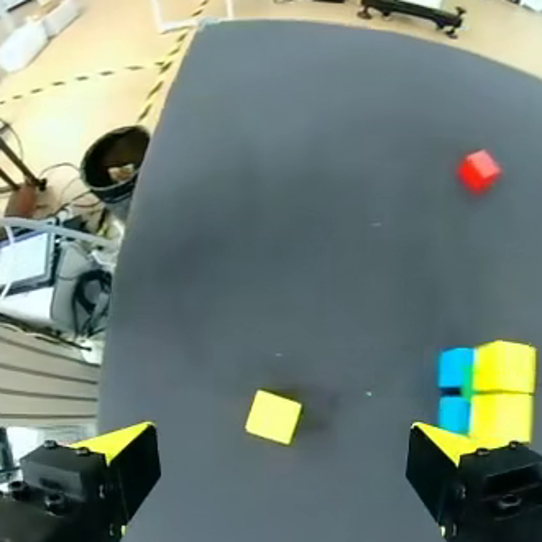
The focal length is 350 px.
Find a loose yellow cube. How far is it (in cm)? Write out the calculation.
Pixel: (273, 416)
Endpoints: (250, 410), (296, 425)
Span in the image = sqrt((296 - 250)^2 + (425 - 410)^2) = 48 px
Physical span: about 3.3 cm
Distance = focal length * physical span / span in the image = 350 * 3.3 / 48 = 24.1 cm
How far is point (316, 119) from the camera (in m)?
0.344
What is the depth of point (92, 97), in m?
1.327
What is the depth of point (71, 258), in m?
0.791
